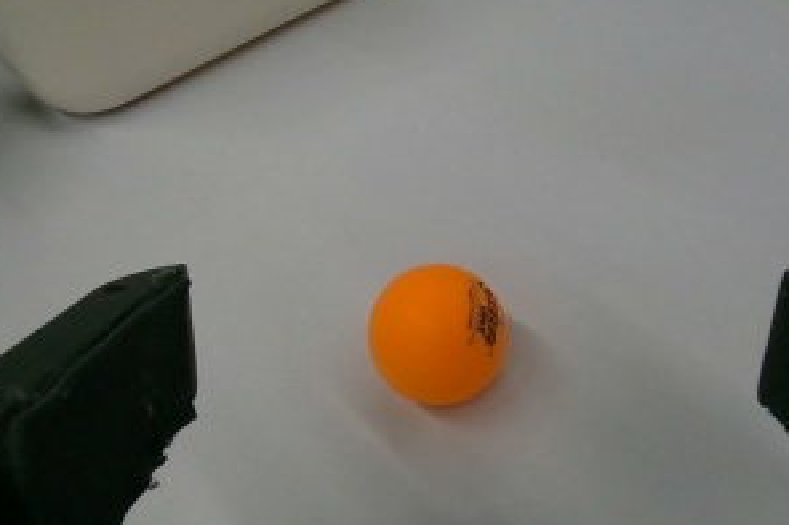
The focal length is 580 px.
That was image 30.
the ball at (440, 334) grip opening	1.5 inches
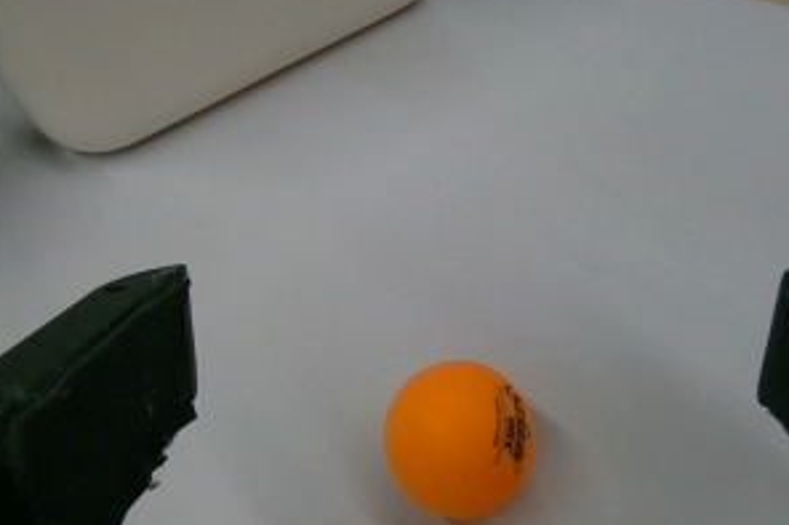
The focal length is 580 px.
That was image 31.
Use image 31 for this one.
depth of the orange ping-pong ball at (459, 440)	5.4 inches
